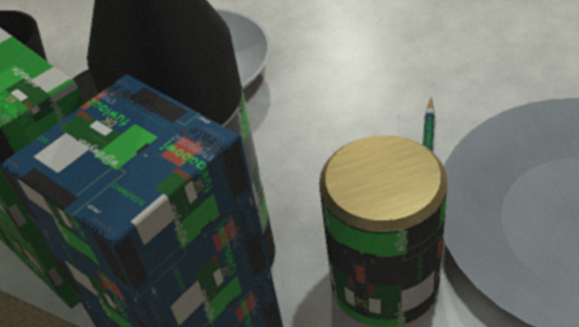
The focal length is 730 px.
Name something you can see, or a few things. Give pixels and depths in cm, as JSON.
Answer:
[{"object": "can", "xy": [384, 228], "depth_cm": 39.4}, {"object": "box", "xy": [162, 252], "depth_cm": 30.4}]

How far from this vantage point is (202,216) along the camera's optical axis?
1.036 ft

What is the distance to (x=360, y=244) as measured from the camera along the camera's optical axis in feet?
1.342

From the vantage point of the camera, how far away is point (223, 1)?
2.458ft

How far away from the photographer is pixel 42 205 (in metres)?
0.310

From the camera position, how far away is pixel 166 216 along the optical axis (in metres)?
0.296

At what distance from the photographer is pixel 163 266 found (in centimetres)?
30.9

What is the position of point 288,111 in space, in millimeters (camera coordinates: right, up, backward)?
(-1, 44, -627)

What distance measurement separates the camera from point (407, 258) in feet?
1.364

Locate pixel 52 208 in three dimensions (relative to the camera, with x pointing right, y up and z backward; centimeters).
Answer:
(-9.5, -1.8, -30.2)

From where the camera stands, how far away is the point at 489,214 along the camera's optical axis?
0.518m
